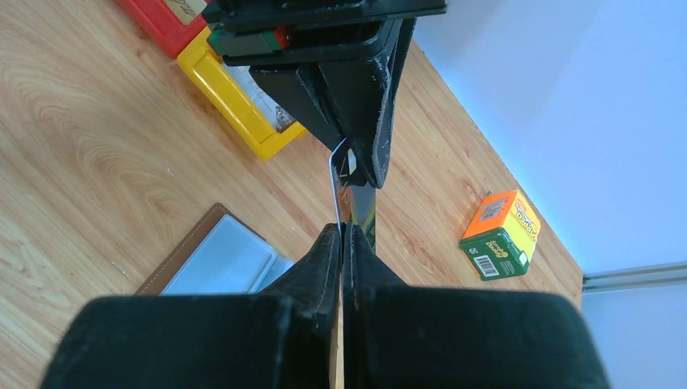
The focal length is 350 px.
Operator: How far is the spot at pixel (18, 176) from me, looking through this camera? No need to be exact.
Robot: Estimated at 24 cm.
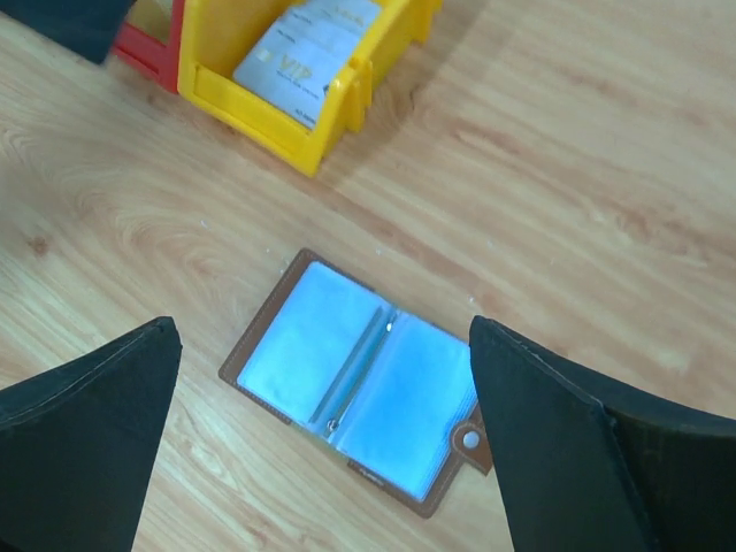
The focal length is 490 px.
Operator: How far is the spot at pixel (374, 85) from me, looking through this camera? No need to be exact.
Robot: Estimated at 36 cm.
